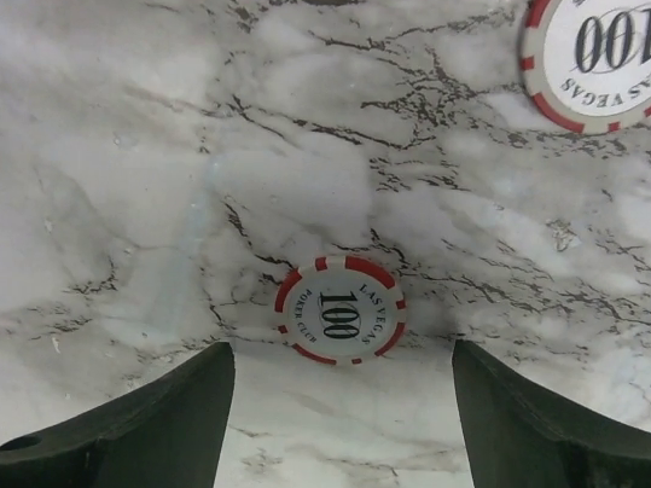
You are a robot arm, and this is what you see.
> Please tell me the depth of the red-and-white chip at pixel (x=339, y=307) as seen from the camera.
roughly 146 millimetres
